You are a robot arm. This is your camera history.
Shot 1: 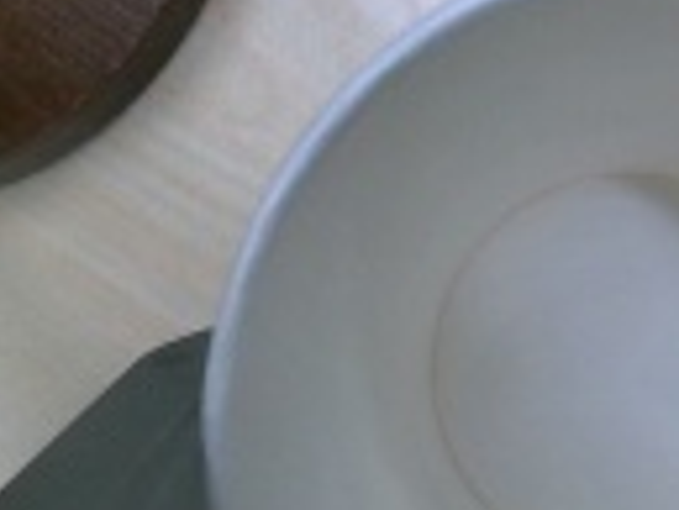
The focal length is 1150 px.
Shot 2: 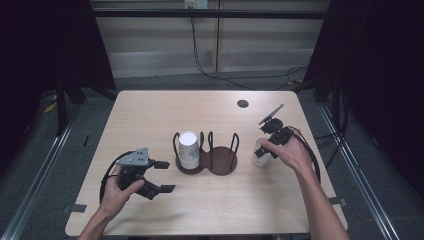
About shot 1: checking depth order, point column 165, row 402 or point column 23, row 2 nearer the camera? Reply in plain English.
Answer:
Out of point column 165, row 402 and point column 23, row 2, closest to the camera is point column 165, row 402.
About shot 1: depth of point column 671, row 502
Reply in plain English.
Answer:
Judging by eye, point column 671, row 502 is 14.6 cm from the camera.
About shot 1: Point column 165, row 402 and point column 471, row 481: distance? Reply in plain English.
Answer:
A string stretched from point column 165, row 402 to point column 471, row 481 would measure 7.2 cm.
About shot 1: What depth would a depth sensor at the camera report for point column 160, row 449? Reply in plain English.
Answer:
The z-distance from the camera to point column 160, row 449 is 8.3 cm.
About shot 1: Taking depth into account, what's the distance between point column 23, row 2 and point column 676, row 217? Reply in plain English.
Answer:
From point column 23, row 2 to point column 676, row 217 it is 9.3 cm.
